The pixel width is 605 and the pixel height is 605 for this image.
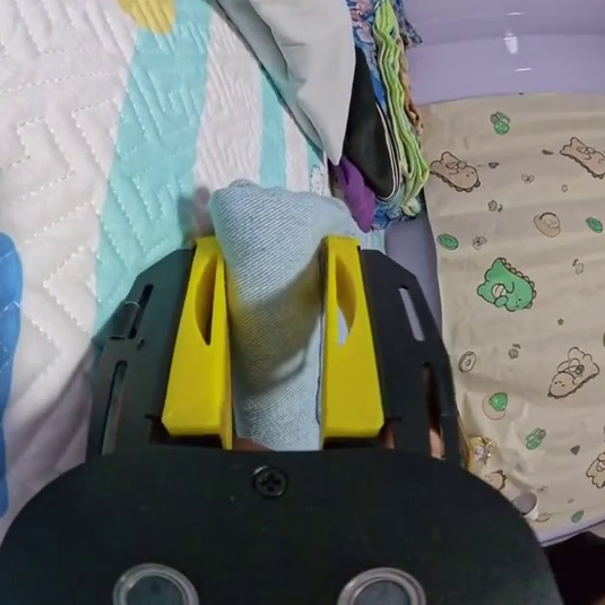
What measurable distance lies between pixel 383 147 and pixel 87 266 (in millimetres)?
651

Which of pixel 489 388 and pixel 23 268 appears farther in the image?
pixel 489 388

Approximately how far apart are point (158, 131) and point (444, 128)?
4.727 feet

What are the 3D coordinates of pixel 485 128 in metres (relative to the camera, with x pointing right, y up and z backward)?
(0.826, 0.715, -1.122)

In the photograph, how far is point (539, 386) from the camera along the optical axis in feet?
3.701

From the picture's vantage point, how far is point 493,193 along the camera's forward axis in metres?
1.120

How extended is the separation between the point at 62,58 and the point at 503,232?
1374mm

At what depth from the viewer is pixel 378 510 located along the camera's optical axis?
0.167 feet

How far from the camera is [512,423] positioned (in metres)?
1.162

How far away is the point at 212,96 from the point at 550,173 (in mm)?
1472

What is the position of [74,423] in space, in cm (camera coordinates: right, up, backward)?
(-7.3, -4.4, -8.6)

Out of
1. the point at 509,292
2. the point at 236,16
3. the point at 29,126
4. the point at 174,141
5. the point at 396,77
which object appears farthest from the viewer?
the point at 509,292

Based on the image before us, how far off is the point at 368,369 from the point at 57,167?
4.28 inches

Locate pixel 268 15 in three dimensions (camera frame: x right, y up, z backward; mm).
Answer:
(-22, 208, -169)

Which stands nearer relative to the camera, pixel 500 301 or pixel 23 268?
pixel 23 268

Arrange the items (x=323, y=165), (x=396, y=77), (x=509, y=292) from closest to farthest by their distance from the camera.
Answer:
(x=323, y=165)
(x=396, y=77)
(x=509, y=292)

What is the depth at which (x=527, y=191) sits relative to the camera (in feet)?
3.526

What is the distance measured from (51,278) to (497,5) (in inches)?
74.15

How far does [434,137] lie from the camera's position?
3.961 ft

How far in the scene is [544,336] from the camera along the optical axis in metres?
1.109

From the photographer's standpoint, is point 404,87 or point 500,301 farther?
point 500,301

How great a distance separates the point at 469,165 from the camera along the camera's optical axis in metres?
1.158

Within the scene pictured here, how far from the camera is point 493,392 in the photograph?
1.207m
